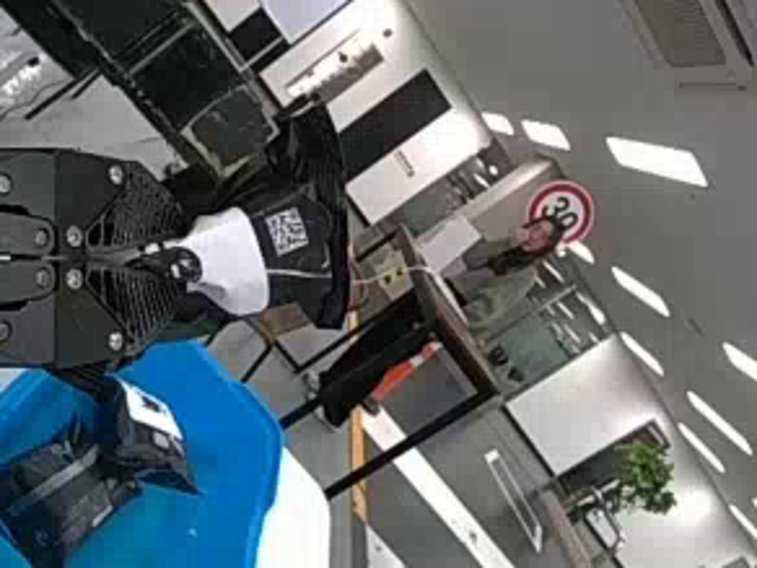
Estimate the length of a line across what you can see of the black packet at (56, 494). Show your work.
Real span ≈ 7.0 cm
Edge pixels: (21, 456), (92, 532)
Span in the image = √((92 - 21)² + (532 - 456)²) = 104 px
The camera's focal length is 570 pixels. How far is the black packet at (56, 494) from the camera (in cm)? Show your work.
Depth = focal length × real span / span in the image = 570 × 7.0 / 104 = 38.4 cm
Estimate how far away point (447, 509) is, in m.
3.882
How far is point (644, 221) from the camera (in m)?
4.671
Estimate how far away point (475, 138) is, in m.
6.762
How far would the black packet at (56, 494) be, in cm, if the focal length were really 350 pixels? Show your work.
Depth = focal length × real span / span in the image = 350 × 7.0 / 104 = 23.6 cm
